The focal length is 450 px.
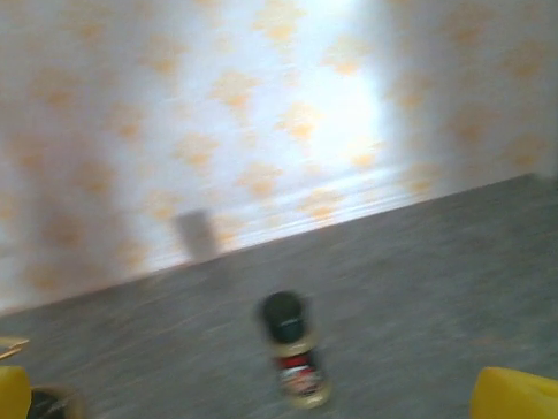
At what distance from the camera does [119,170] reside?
0.59 m

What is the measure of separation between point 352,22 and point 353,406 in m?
0.42

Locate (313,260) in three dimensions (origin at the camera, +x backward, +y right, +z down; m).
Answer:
(-0.586, 0.044, 0.067)

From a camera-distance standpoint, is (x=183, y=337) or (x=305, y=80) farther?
(x=305, y=80)

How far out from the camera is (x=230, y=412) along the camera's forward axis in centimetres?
40.7

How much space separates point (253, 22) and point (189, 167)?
0.20 m

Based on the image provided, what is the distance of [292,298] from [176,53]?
0.34m

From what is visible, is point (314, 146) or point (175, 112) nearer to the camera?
point (175, 112)

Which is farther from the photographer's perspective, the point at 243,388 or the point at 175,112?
the point at 175,112

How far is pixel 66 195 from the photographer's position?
59.8cm

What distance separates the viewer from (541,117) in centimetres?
61.2

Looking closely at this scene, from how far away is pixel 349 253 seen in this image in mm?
580

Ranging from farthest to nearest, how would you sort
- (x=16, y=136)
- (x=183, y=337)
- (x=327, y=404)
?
(x=16, y=136) > (x=183, y=337) > (x=327, y=404)

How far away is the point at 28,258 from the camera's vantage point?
24.95 inches

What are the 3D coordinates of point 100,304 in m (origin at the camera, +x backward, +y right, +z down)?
(-0.612, -0.250, 0.133)

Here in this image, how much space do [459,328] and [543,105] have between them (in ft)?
1.14

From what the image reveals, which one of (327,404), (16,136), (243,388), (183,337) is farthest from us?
(16,136)

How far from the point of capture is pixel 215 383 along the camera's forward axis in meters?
0.44

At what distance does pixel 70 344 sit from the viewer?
549 millimetres

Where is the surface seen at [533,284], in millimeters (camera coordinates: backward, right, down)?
(-461, 253, 76)

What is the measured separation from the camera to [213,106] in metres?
0.56

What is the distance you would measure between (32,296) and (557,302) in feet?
2.22

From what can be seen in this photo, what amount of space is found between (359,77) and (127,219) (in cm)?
36.4
